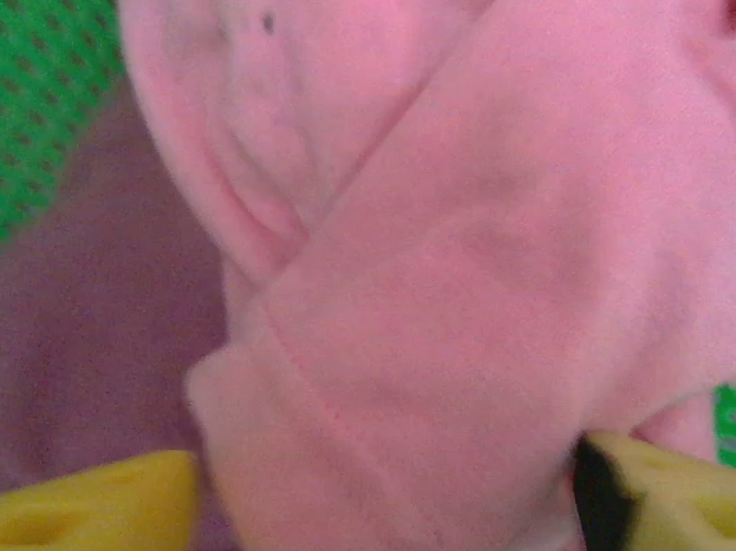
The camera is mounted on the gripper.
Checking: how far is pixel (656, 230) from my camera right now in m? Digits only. 0.08
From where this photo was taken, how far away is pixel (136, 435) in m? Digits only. 0.15
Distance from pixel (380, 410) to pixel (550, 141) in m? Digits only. 0.05
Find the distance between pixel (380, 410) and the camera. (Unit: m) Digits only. 0.08
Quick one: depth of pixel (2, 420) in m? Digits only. 0.15
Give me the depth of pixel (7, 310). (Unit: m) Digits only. 0.15
